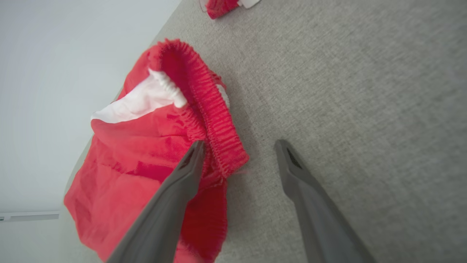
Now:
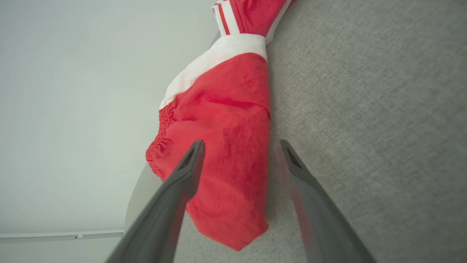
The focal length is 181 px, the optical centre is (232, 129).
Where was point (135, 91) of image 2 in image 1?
[76, 50]
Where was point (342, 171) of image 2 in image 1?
[347, 200]
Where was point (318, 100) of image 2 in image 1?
[323, 95]
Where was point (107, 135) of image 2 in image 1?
[38, 102]
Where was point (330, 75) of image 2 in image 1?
[345, 62]
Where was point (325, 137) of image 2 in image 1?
[329, 148]
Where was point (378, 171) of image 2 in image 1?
[399, 208]
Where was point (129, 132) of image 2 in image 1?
[68, 101]
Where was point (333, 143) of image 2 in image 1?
[338, 158]
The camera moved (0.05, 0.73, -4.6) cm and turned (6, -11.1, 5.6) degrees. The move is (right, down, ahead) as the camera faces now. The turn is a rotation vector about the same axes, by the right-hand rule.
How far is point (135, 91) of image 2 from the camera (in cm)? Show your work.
Match in image 1: (76, 50)
Lens distortion: too large to triangulate
Depth ≈ 48.4 cm
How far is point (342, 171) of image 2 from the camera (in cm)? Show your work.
Match in image 1: (347, 200)
Lens distortion: small
Without the rotation = (347, 200) rotated by (-6, 11.1, -5.6) degrees = (422, 221)
Disparity in x = 422 − 342 = 80 px
Pixels from centre = 422 − 232 = 190 px
Depth = (focal length × move right − pixels from centre × move ahead) / disparity = (181 × 0.05 − 190 × (-4.6)) / 80 = (9.05 − (-874)) / 80 = 883.05 / 80 = 11.0 cm
